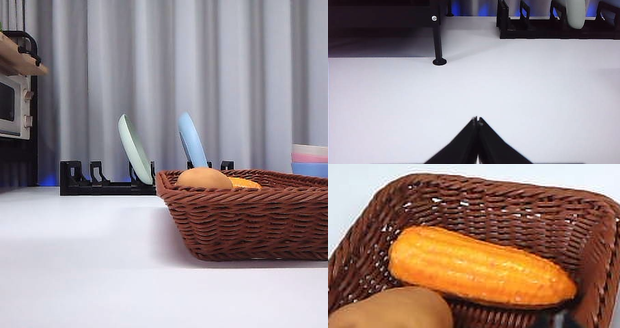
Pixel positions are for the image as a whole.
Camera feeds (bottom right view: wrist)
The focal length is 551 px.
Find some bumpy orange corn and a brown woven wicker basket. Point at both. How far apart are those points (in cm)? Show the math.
Bumpy orange corn: pixel (478, 267), depth ≈ 37.4 cm
Brown woven wicker basket: pixel (498, 206), depth ≈ 42.2 cm
Offset across the image ≈ 4.4 cm
Depth offset = 42.2 - 37.4 = 4.8 cm
Total distance = √(offset across the image² + depth offset²) = √(4.4² + 4.8²) = 6.5 cm
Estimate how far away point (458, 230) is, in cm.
44.2
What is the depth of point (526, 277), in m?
0.369
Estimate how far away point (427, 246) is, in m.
0.382
